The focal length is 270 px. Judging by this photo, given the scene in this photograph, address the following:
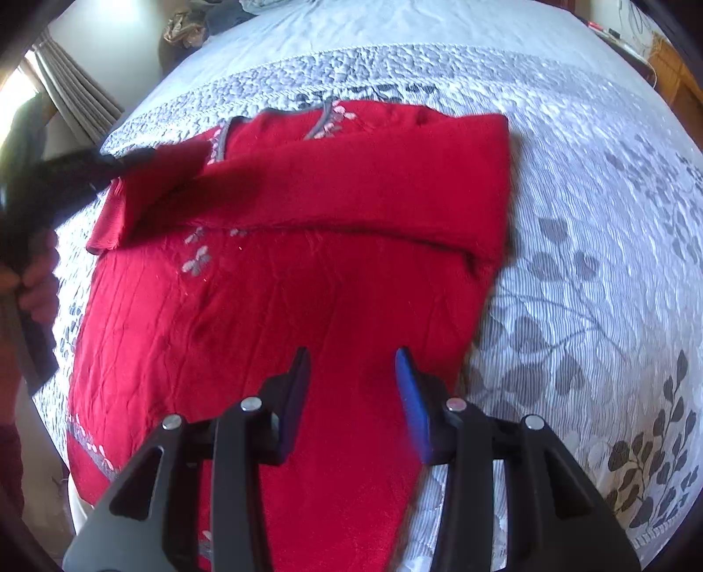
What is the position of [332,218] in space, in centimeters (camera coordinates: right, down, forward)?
(-1.5, -5.2, 19.5)

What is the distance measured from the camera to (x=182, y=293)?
0.20 meters

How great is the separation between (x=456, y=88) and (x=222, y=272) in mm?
332

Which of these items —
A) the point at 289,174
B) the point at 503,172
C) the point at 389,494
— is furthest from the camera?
the point at 289,174

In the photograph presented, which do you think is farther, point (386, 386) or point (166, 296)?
point (166, 296)

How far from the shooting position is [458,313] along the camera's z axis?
0.491 ft

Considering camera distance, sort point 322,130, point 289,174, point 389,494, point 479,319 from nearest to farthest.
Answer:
point 389,494 → point 479,319 → point 289,174 → point 322,130

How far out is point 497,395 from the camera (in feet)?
0.42

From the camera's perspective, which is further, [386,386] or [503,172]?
[503,172]

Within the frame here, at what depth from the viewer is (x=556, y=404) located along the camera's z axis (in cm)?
11.3

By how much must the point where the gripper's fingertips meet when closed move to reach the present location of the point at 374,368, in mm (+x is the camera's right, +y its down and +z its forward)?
(11, 9, 20)

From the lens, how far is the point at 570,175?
163mm

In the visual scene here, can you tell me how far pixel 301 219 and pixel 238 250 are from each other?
61mm

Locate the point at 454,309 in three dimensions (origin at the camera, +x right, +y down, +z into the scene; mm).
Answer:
(60, 12, 151)

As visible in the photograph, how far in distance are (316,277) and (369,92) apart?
263mm

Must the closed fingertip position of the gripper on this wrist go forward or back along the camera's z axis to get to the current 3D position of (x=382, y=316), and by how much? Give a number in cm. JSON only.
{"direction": "forward", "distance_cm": 3.1}

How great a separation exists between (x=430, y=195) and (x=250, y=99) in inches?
14.15

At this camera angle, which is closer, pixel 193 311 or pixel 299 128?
pixel 193 311

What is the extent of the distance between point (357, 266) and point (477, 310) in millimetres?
82

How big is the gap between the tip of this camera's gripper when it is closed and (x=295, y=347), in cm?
5.2

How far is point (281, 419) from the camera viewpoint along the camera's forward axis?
7.3cm

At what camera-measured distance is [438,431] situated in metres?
0.07

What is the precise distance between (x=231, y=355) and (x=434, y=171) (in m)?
0.20

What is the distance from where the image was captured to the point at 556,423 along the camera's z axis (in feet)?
0.35

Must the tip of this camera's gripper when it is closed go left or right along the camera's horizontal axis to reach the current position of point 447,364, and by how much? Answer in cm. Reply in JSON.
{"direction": "right", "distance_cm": 5.2}

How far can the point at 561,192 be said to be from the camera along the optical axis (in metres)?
0.16

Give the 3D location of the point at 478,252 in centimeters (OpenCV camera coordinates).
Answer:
(8.0, -2.3, 15.8)
